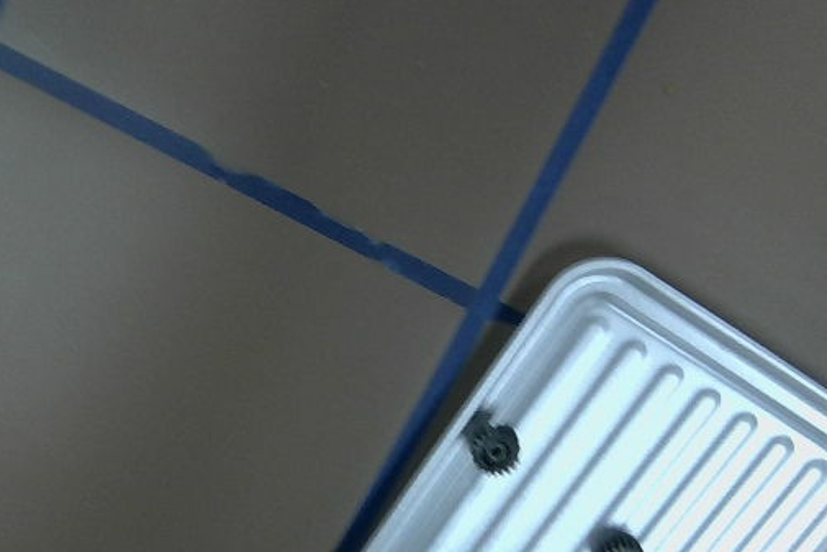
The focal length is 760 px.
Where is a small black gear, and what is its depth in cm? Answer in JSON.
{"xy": [492, 444], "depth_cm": 33.0}
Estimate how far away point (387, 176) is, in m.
0.322
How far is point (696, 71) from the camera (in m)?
0.309
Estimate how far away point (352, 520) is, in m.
0.353
